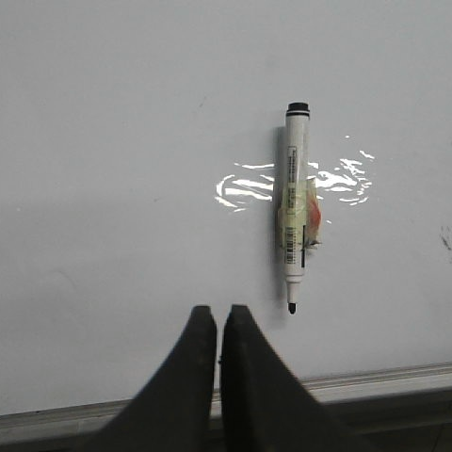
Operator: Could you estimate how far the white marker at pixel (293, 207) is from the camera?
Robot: 11.8 inches
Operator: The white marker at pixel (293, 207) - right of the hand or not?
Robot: Yes
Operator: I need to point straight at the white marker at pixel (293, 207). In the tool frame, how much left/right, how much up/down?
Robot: Right 2.0 inches, down 1.3 inches
